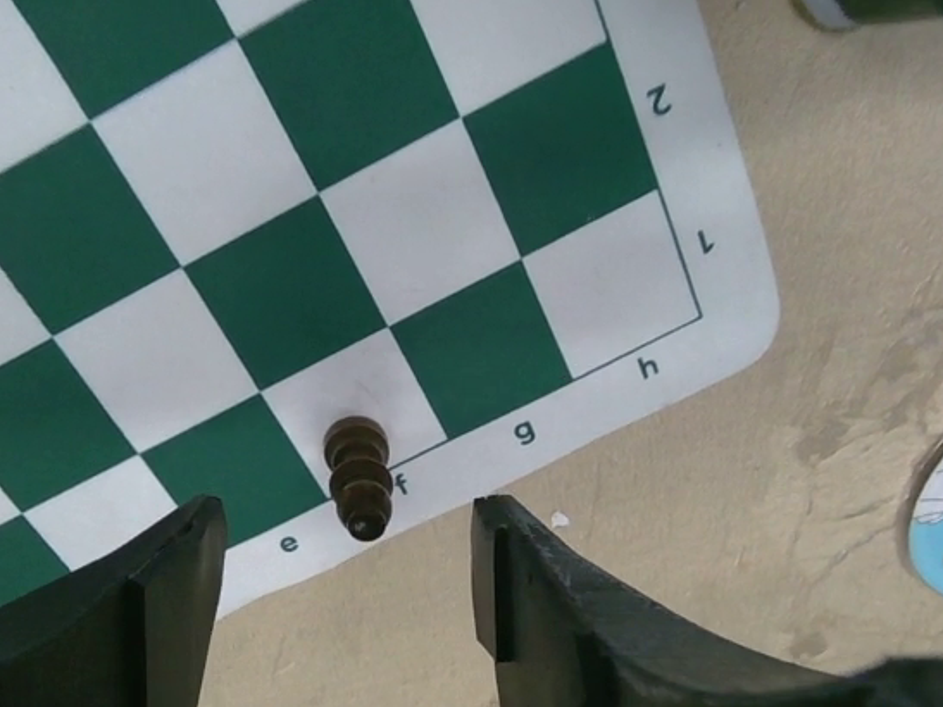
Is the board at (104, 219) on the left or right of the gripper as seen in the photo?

left

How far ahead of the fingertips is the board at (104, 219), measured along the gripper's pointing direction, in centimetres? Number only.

6.2

